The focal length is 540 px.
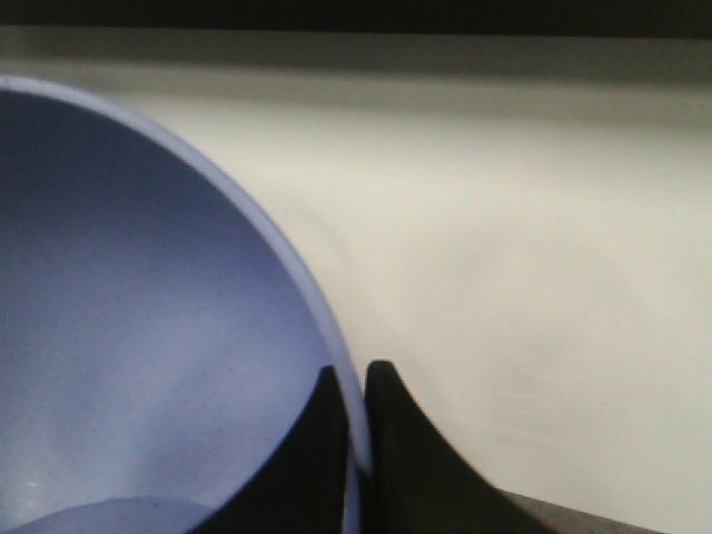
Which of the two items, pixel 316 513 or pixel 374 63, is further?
pixel 374 63

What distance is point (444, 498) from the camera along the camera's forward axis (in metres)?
0.067

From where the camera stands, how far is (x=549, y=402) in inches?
14.27

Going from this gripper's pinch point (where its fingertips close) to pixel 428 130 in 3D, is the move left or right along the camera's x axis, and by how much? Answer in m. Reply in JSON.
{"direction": "right", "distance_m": 0.039}

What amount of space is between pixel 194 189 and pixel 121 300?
4.4 cm

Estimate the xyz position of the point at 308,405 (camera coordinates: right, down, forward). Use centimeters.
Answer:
(-0.9, 2.6, 9.4)

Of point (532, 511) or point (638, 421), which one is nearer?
point (638, 421)

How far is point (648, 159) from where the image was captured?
0.288 metres

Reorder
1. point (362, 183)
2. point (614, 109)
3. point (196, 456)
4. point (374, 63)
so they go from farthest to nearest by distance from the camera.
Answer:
point (362, 183), point (374, 63), point (614, 109), point (196, 456)

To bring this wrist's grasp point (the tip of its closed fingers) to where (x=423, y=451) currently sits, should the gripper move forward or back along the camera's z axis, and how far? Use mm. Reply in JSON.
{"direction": "back", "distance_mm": 38}

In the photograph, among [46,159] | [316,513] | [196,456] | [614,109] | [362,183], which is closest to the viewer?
[316,513]

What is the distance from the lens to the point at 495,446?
389 mm

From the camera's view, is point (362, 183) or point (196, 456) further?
point (362, 183)

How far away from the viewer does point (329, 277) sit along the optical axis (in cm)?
37.4

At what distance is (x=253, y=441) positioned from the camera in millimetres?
146

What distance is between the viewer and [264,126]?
1.123 feet

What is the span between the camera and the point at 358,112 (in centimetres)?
32.2

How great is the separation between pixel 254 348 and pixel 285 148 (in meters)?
0.224

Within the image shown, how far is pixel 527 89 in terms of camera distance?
0.955ft

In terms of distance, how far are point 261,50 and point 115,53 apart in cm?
10.2

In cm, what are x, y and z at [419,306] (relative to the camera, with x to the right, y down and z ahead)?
(4.0, 3.4, 36.3)

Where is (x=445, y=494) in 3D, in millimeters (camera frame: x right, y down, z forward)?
(11, 30, 68)

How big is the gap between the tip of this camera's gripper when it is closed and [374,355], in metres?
0.276

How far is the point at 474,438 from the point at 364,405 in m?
0.318

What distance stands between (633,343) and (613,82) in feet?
0.505

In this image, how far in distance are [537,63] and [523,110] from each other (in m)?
0.024

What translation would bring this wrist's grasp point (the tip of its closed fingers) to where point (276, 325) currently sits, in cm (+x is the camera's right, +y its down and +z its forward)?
(-2.2, -1.4, 1.9)
